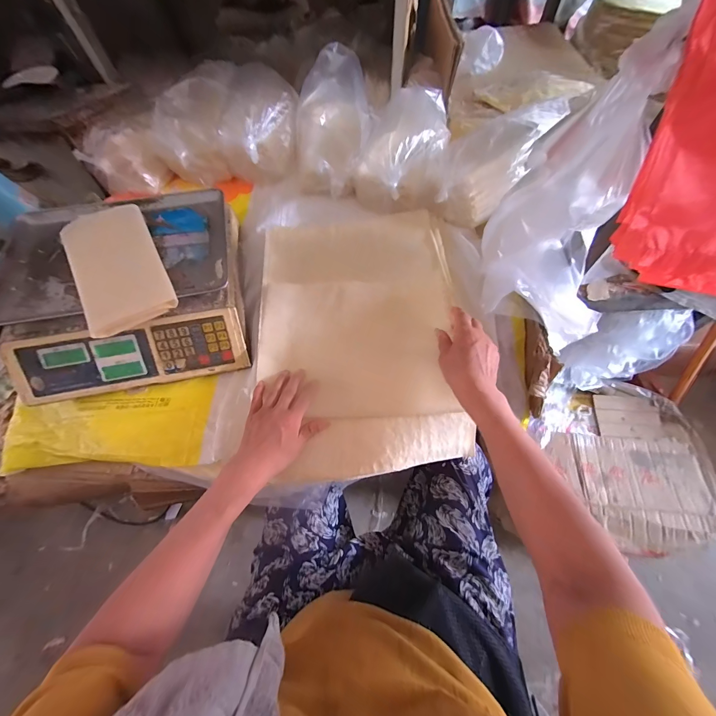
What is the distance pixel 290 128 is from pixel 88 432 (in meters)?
0.669

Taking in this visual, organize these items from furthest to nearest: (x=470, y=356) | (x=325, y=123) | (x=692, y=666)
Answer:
(x=692, y=666) → (x=325, y=123) → (x=470, y=356)

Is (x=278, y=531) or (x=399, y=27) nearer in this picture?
(x=278, y=531)

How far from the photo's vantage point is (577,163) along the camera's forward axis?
30.7 centimetres

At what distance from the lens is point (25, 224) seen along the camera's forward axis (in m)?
0.490

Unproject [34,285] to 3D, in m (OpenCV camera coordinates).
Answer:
(-0.482, -0.108, 0.458)

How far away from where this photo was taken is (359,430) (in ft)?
1.450

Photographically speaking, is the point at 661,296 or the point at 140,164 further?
the point at 140,164

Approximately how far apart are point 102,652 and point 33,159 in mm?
960

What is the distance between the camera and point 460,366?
0.375 m

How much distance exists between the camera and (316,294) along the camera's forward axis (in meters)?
0.524

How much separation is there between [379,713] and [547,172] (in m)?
0.528

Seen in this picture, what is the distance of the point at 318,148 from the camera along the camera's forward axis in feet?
2.017

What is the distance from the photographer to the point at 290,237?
0.594 meters

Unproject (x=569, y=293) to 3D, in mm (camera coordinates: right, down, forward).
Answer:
(307, -93, 444)

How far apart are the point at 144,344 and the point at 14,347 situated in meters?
0.170

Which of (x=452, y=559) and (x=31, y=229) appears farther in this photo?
(x=31, y=229)

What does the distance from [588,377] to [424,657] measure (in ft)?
2.444

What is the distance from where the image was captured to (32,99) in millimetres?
735

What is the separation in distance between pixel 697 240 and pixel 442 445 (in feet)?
1.105

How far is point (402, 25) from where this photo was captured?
2.039ft

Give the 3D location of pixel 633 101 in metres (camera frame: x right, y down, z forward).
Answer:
(0.242, -0.225, 0.270)

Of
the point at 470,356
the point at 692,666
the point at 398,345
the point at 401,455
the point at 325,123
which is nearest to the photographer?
the point at 470,356
